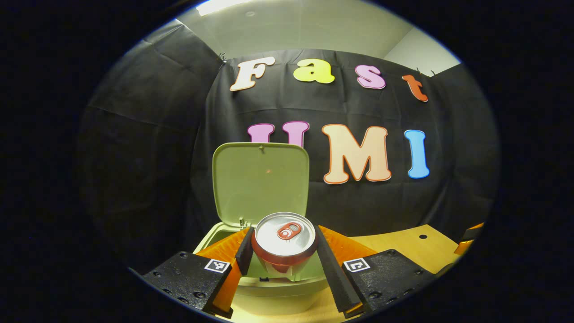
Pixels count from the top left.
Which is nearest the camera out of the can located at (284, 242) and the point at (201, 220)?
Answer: The can located at (284, 242).
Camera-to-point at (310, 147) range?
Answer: 0.627 m.
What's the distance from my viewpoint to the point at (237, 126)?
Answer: 0.696 m.
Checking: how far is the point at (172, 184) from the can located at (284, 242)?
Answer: 0.709 m.
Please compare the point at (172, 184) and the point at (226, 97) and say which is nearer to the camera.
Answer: The point at (172, 184).
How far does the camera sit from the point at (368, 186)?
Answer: 0.581 m.
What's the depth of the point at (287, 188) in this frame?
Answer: 0.286 m.
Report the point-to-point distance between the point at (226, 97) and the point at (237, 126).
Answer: 0.239 m.
